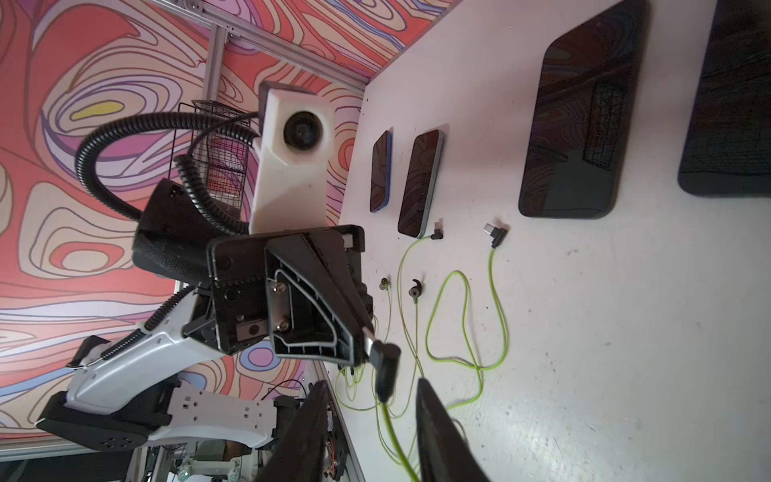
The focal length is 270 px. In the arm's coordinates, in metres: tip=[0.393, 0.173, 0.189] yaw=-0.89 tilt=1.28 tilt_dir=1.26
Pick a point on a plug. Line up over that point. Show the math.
Plug: at (384, 363)
Where the gripper would land: (624, 394)
Gap right in the image ≈ -0.002 m
Gap up in the image ≈ 0.010 m
Image right, in the arm's axes = (cos(yaw), sin(yaw)) = (cos(-0.89), sin(-0.89)) = (0.629, -0.777)
Image up, in the arm's axes = (-sin(yaw), cos(yaw)) = (0.777, 0.629)
Move = gap right · image right + gap up · image up = -0.002 · (0.629, -0.777) + 0.010 · (0.777, 0.629) = (0.007, 0.008) m
Target = tip + move = (0.393, 0.173) + (0.007, 0.008) = (0.400, 0.181) m
Distance to move = √(0.007² + 0.008²) = 0.011 m
Lined up before moving (within 0.02 m)? 0.011 < 0.02, so yes
